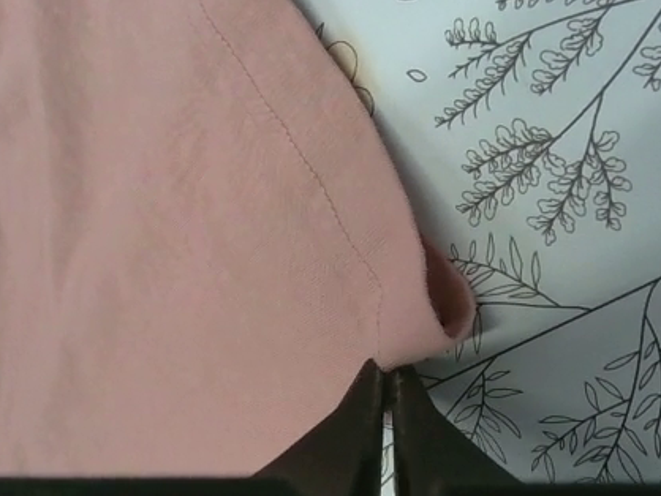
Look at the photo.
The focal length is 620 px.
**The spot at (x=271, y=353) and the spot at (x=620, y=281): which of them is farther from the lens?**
In this photo, of the spot at (x=271, y=353) and the spot at (x=620, y=281), the more distant one is the spot at (x=271, y=353).

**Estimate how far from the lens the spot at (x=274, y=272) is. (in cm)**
The spot at (x=274, y=272) lies at roughly 16.2 centimeters from the camera.

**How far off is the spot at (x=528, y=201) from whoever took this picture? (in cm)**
In this image, the depth of the spot at (x=528, y=201) is roughly 12.3 centimeters.

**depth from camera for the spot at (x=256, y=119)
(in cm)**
The camera depth at the spot at (x=256, y=119) is 15.9 centimeters.

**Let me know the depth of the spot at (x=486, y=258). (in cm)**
The spot at (x=486, y=258) lies at roughly 13.1 centimeters from the camera.

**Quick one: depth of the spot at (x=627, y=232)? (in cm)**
From the viewpoint of this photo, the spot at (x=627, y=232) is 11.2 centimeters away.

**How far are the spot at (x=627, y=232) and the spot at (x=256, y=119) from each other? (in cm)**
A string stretched from the spot at (x=627, y=232) to the spot at (x=256, y=119) would measure 9.2 centimeters.

